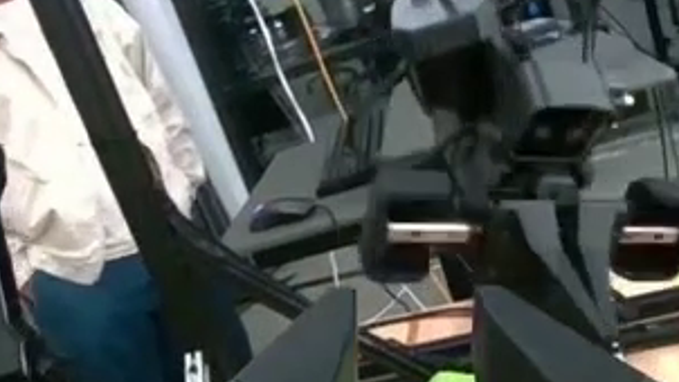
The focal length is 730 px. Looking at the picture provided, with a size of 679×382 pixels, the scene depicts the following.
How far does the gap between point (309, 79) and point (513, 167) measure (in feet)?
11.51

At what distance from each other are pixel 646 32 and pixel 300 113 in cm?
180.6

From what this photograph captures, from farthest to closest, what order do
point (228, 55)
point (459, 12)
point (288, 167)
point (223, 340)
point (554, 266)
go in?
point (228, 55), point (288, 167), point (223, 340), point (459, 12), point (554, 266)

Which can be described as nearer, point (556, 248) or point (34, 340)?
point (556, 248)

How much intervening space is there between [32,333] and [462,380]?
0.52 meters

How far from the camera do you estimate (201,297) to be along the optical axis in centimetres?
78.6

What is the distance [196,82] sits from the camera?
3.90 m

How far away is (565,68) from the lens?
373 mm

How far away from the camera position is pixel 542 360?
0.259 ft

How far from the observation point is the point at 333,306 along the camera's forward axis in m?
0.10

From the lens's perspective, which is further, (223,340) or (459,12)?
(223,340)

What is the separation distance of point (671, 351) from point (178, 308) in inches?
19.74

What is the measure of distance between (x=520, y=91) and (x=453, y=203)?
7.1cm

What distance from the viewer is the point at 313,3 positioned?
148.49 inches

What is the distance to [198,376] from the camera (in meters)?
0.80

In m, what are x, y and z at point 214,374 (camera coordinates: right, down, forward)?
(-0.138, 0.204, 0.816)

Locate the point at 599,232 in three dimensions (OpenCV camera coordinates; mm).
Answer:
(129, 21, 359)

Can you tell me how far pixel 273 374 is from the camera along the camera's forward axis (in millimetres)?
75

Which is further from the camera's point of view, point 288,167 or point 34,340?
point 288,167

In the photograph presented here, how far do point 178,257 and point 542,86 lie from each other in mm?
499

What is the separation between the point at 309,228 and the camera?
4.071 feet

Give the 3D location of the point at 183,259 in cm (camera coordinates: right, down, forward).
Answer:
(-16.4, 7.2, 77.2)

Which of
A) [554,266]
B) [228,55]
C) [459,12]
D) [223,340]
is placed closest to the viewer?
[554,266]
